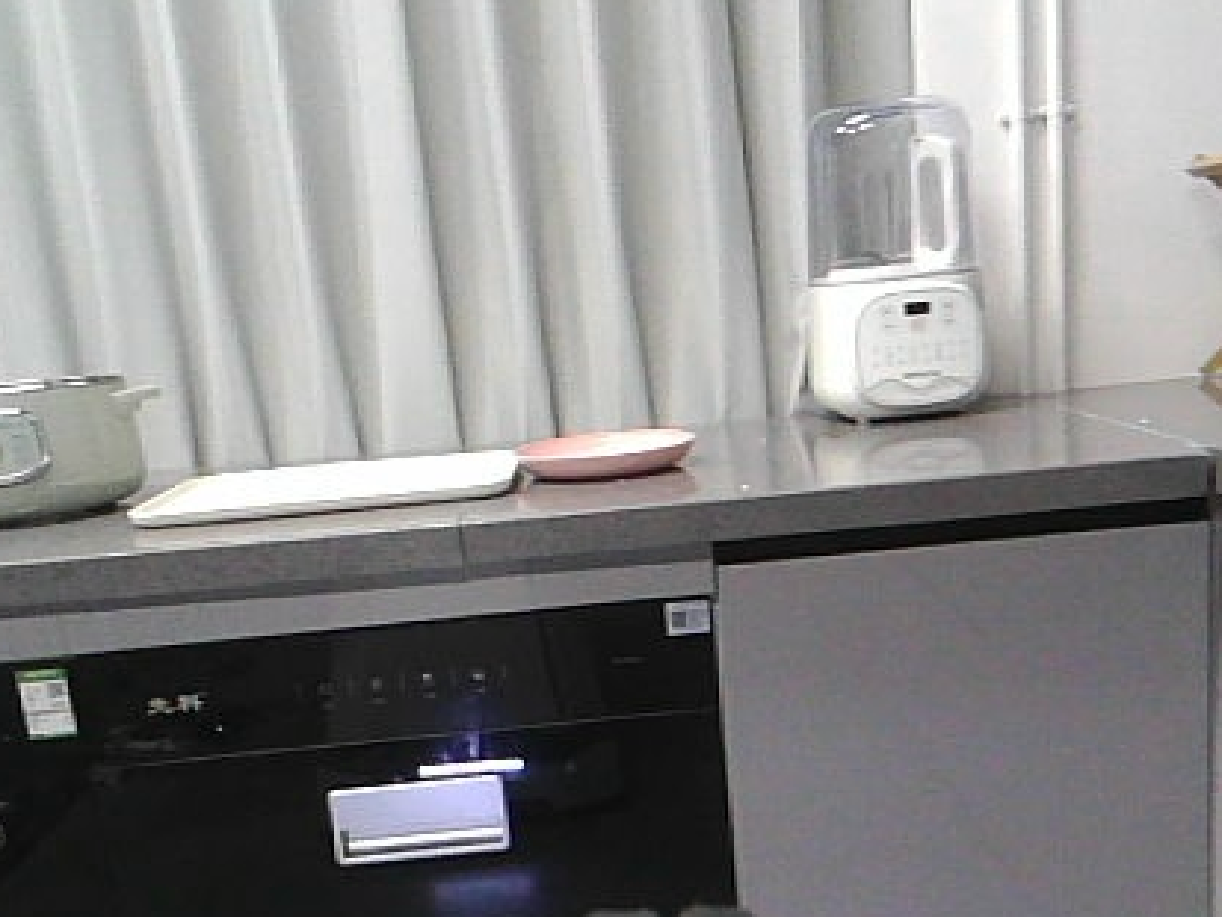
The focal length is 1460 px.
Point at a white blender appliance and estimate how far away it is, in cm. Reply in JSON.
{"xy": [898, 329], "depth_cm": 170.4}
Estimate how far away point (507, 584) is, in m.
1.34
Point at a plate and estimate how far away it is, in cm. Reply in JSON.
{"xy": [643, 448], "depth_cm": 156.8}
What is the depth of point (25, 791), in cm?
136.3
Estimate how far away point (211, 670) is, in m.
1.34
